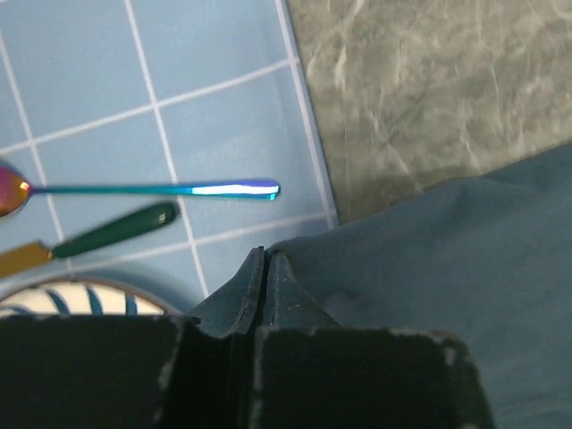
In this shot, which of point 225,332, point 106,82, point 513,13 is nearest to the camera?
point 225,332

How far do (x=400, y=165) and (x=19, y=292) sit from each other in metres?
0.23

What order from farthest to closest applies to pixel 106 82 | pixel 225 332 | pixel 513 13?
pixel 106 82
pixel 513 13
pixel 225 332

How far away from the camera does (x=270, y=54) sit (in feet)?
0.61

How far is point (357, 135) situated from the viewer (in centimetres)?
19.0

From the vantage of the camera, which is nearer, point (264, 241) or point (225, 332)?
point (225, 332)

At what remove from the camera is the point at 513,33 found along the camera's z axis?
0.17 metres

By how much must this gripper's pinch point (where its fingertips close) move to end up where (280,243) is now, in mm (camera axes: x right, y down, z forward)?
(3, -3, 45)

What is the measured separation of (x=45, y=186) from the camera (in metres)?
0.21

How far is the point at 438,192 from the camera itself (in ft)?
0.60

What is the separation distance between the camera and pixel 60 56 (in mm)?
202

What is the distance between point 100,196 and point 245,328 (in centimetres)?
17.6

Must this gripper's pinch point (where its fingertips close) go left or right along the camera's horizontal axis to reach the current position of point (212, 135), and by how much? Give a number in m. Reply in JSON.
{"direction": "left", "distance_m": 0.035}

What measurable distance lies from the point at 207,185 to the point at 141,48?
8.5 centimetres

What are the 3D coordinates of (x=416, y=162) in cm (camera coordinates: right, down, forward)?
(7.1, -2.9, 18.8)

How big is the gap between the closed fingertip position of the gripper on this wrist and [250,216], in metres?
0.06

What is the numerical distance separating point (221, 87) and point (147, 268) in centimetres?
11.6

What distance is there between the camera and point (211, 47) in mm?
191

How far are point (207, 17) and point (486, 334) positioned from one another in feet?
0.76

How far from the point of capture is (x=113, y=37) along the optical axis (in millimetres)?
197

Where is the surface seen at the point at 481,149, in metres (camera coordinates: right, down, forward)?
(0.104, -0.035, 0.183)

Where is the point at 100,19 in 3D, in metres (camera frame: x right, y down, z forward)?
(-0.105, -0.112, 0.196)

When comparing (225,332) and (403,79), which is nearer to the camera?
(225,332)

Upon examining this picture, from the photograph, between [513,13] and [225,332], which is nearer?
[225,332]

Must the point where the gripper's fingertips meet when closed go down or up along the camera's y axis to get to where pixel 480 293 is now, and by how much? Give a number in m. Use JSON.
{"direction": "down", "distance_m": 0.024}

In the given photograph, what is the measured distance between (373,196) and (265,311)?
0.12 m

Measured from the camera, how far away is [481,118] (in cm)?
18.1
